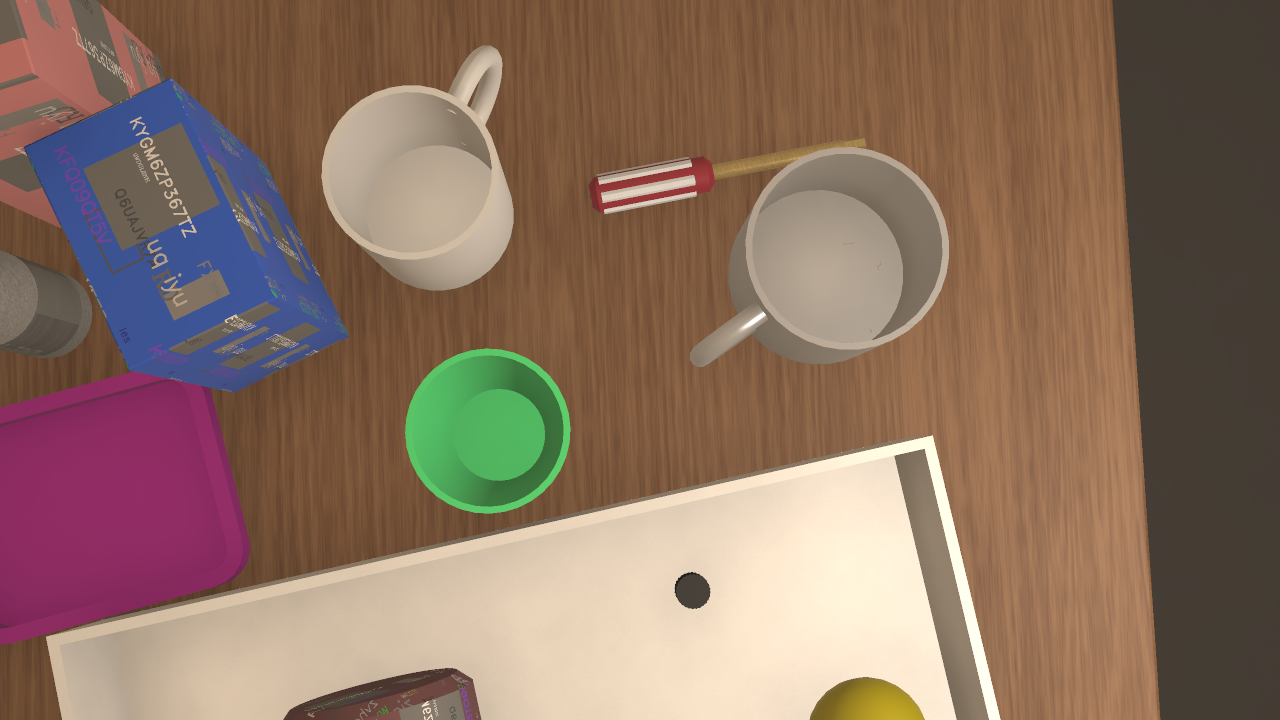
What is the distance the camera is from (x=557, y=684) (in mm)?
723

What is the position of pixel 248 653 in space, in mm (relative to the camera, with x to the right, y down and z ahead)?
(-190, 142, 720)

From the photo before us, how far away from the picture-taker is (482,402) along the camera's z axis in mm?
731

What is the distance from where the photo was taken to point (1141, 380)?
1406 mm

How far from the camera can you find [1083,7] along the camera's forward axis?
0.758m

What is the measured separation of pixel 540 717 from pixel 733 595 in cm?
11.1

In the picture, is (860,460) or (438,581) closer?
(860,460)

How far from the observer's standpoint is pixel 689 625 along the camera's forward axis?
2.383 feet

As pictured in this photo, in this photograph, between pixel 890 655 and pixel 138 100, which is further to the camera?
pixel 890 655

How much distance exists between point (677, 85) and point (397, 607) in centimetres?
29.4

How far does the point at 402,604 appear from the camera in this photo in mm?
723

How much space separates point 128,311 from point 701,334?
28.4 centimetres

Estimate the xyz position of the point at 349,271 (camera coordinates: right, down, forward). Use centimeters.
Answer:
(-14.4, -4.4, 73.8)

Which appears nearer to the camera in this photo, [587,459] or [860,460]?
[860,460]

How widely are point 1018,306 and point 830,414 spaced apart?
11.0 centimetres

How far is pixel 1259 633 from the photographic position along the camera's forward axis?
1391 millimetres

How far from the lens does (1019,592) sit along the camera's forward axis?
2.411ft
